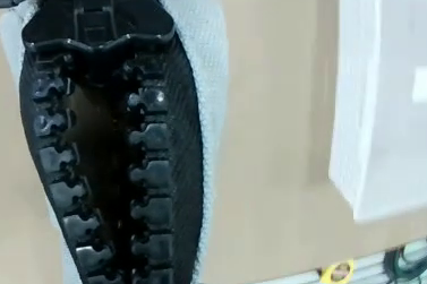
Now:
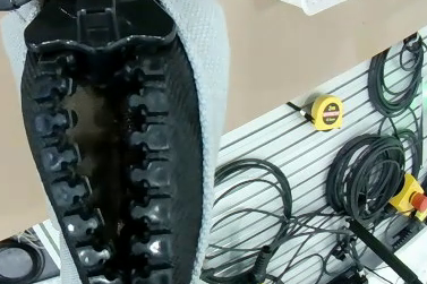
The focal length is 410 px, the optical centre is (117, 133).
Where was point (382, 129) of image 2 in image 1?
out of view
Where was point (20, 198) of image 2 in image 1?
[7, 283]
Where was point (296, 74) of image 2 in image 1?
[320, 249]
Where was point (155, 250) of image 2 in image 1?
moved
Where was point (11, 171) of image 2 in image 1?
[5, 259]
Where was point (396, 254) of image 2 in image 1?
out of view
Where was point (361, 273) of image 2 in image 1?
out of view
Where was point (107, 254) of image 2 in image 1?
moved
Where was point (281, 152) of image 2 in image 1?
out of view
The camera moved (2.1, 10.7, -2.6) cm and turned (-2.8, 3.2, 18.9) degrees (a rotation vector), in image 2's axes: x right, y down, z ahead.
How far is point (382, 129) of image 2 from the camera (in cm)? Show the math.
Same point in image 1: out of view, so can't triangulate
Depth ~ 72.1 cm
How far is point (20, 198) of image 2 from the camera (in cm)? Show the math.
Same point in image 1: (7, 283)
Lens distortion: too large to triangulate
Depth ~ 44.8 cm
